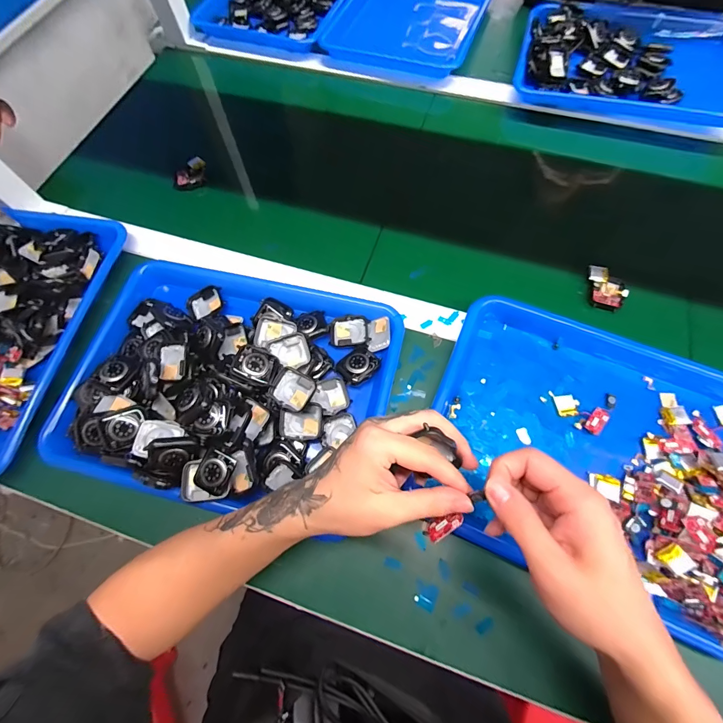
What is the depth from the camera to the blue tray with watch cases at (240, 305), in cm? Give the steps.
Edge pixels: (85, 351), (387, 411)
Physical size parallel to the image plane ≈ 32.8 cm
Size in the image = sqrt((387 - 85)^2 + (411 - 351)^2) = 308 px
Focal length ≈ 360 px
Distance from the camera = focal length * physical size / size in the image = 360 * 32.8 / 308 = 38.3 cm
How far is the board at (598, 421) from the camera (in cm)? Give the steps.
Edge pixels: (605, 409), (588, 433)
Physical size parallel to the image plane ≈ 3.1 cm
Size in the image = sqrt((605 - 588)^2 + (433 - 409)^2) = 29 px
Distance from the camera = focal length * physical size / size in the image = 360 * 3.1 / 29 = 38.5 cm
